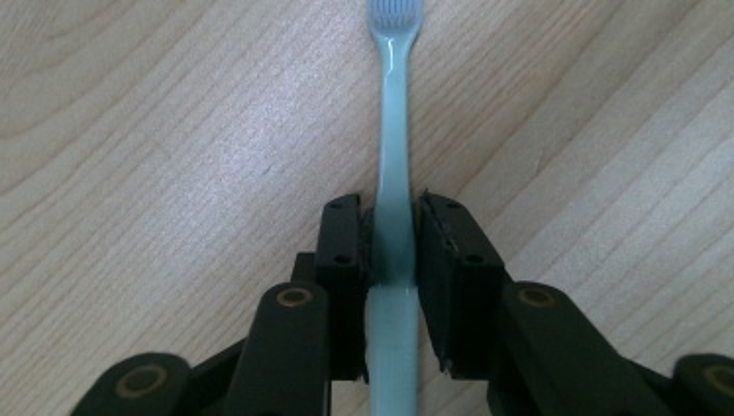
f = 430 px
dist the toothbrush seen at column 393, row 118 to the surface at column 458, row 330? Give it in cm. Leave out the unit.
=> 5.1
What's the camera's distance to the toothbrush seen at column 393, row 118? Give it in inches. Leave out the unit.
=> 4.0
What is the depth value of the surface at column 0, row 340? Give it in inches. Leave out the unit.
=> 4.8
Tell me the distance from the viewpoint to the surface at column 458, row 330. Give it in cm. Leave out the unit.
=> 7.6
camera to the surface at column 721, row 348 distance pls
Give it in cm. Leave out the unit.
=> 11.5
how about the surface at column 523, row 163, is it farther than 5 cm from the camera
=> yep
